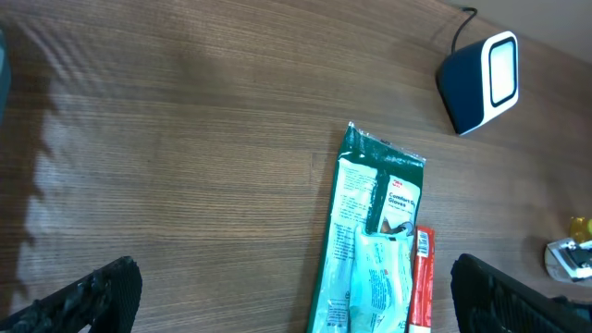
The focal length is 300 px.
left/right shift for the green packet (m; use signs: + is right)	0.101
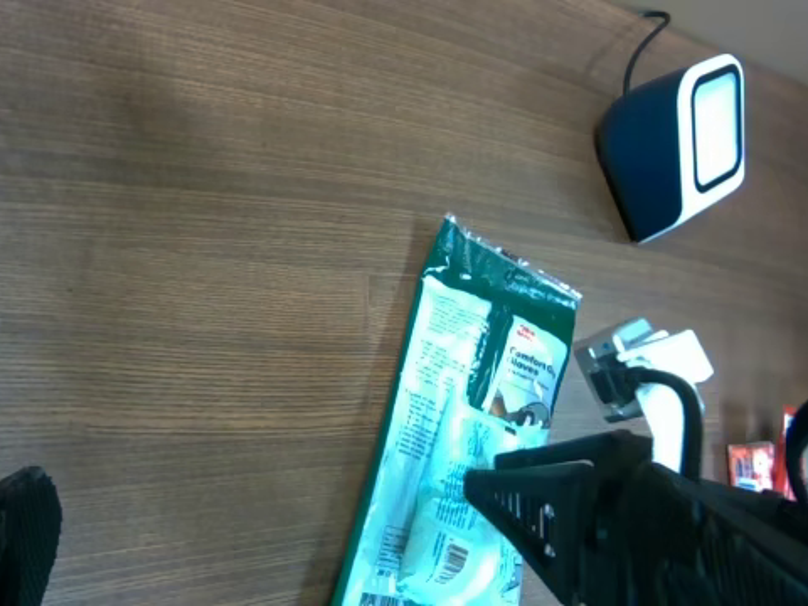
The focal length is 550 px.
left/right shift for the packet at [482, 293] (m; positive means right)	0.093
